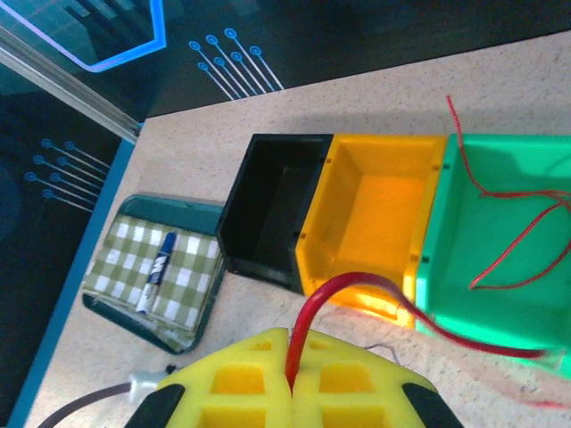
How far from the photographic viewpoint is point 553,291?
302 mm

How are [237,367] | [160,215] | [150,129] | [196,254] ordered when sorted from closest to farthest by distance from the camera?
[237,367] < [196,254] < [160,215] < [150,129]

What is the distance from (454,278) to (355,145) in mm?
170

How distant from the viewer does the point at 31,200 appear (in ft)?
2.17

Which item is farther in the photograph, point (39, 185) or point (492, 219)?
point (39, 185)

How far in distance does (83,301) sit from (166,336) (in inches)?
8.93

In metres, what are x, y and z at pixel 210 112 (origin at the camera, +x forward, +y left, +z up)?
(0.665, 0.146, 0.200)

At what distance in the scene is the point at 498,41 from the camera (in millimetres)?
414

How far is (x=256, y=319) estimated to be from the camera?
17.53 inches

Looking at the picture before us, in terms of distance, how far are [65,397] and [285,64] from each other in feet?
2.11

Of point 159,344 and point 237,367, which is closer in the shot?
point 237,367

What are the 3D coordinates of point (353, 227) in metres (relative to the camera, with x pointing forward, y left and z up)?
(0.420, -0.080, -0.012)

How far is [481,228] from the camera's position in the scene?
35.0 centimetres

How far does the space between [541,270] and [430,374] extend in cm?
13.8

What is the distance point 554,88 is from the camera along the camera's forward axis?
369mm

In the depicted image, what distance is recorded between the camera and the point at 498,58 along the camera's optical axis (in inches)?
16.28

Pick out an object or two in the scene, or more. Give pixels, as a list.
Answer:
- red cable [312, 312]

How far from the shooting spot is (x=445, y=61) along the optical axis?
449mm
